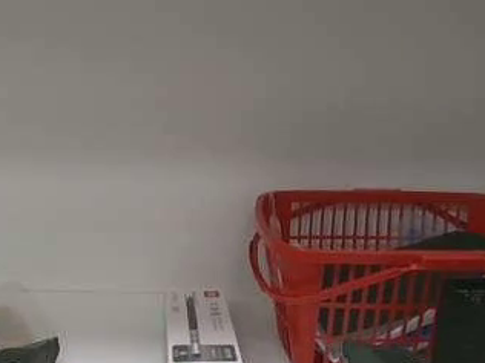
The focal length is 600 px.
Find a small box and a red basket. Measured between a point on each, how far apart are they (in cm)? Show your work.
Small box: at (204, 362), depth ~ 46.4 cm
Red basket: at (355, 270), depth ~ 43.9 cm
Gap in the image plane ~ 13.2 cm
Depth gap = 46.4 - 43.9 = 2.5 cm
Distance = sqrt(gap in the image plane**2 + depth gap**2) = sqrt(13.2**2 + 2.5**2) = 13.4 cm
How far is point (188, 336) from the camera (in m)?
0.505
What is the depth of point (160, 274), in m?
0.637
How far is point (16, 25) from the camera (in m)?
0.572
